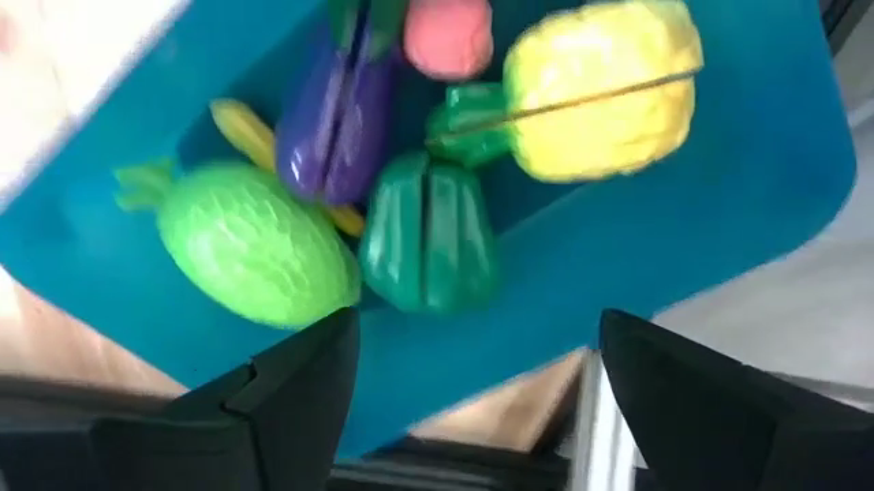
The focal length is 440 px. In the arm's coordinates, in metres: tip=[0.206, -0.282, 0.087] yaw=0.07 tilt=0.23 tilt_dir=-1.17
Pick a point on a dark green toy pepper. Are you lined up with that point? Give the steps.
Dark green toy pepper: at (426, 250)
Spot straight below the gripper: (460, 234)
Offset right in the image ≈ -0.011 m
Offset up in the image ≈ -0.004 m
Image right, in the arm's axes = (cos(yaw), sin(yaw)) = (cos(0.07), sin(0.07)) = (0.998, 0.070)
Image up, in the arm's axes = (-sin(yaw), cos(yaw)) = (-0.070, 0.998)
Move = offset right × image right + offset up × image up = -0.011 × (0.998, 0.070) + (-0.004) × (-0.070, 0.998) = (-0.011, -0.005) m
Target = tip + move = (0.206, -0.282) + (-0.011, -0.005) = (0.195, -0.287) m
Length of the move = √((-0.011)² + (-0.005)²) = 0.012 m
Lined up (within 0.02 m)? 0.012 < 0.02, so yes
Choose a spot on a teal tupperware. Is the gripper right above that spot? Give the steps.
Teal tupperware: at (581, 231)
Spot straight below the gripper: (460, 234)
Offset right in the image ≈ 0.052 m
Offset up in the image ≈ -0.015 m
Image right, in the arm's axes = (cos(yaw), sin(yaw)) = (cos(0.07), sin(0.07)) = (0.998, 0.070)
Image up, in the arm's axes = (-sin(yaw), cos(yaw)) = (-0.070, 0.998)
Move = offset right × image right + offset up × image up = 0.052 × (0.998, 0.070) + (-0.015) × (-0.070, 0.998) = (0.053, -0.011) m
Target = tip + move = (0.206, -0.282) + (0.053, -0.011) = (0.259, -0.293) m
Length of the move = √(0.053² + (-0.011)²) = 0.054 m
Lined up (within 0.02 m)? 0.054 ≥ 0.02, so no
